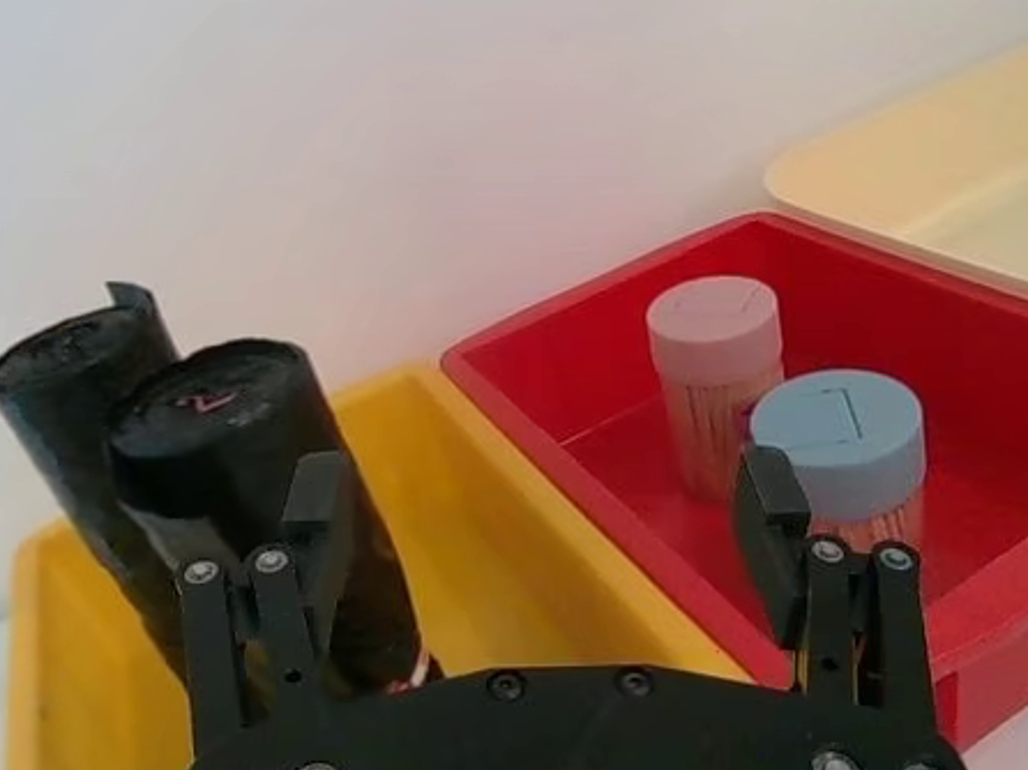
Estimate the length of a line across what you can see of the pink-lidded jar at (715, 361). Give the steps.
Actual size ~ 9.6 cm
Opposite edges: (711, 277), (723, 500)
Apparent size = sqrt((723 - 711)**2 + (500 - 277)**2) = 223 px
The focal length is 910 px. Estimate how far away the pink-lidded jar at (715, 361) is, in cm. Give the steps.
Depth = focal length * actual size / apparent size = 910 * 9.6 / 223 = 39.2 cm
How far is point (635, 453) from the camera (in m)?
0.445
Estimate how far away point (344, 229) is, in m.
0.432
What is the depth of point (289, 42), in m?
0.395
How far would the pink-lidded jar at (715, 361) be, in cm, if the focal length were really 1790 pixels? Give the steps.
Depth = focal length * actual size / apparent size = 1790 * 9.6 / 223 = 77.1 cm
